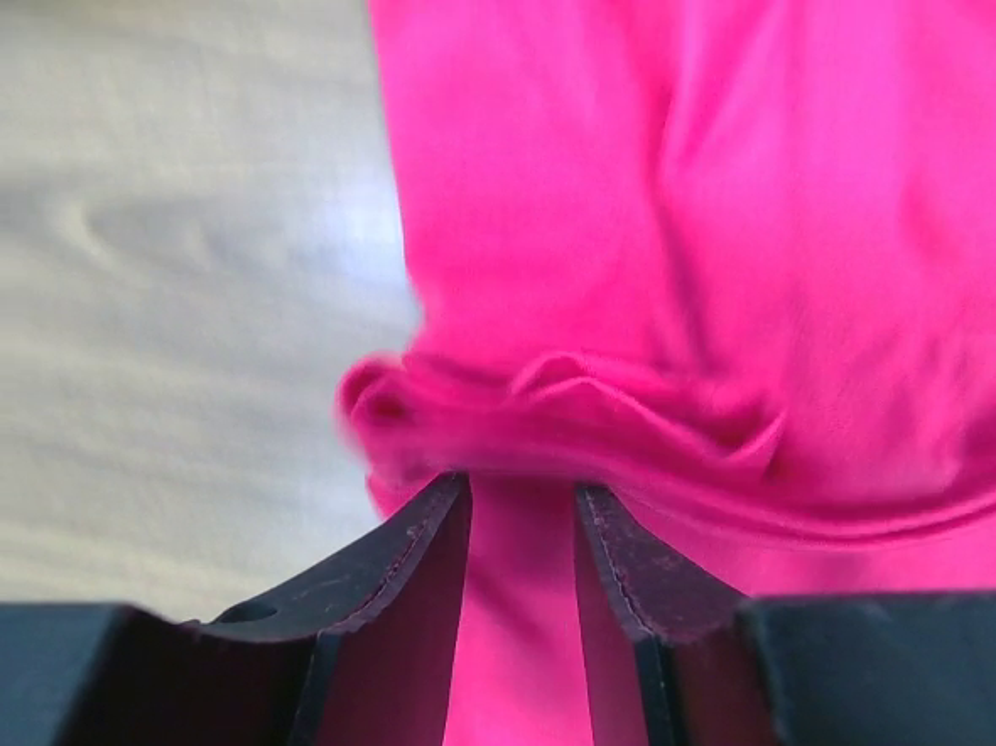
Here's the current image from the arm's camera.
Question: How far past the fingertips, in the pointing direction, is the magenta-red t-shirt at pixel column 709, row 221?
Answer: 1.9 inches.

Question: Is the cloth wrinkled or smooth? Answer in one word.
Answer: Wrinkled

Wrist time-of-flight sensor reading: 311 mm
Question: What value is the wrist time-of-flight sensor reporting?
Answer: The wrist time-of-flight sensor reports 311 mm.

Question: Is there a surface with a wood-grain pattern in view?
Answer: Yes, on the left side.

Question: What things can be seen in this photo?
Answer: A piece of bright pink fabric, a pale wood-grain surface and two dark gripper fingers.

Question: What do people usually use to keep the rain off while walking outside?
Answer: An umbrella

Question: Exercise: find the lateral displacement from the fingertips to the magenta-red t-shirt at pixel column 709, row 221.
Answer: 1.7 inches right.

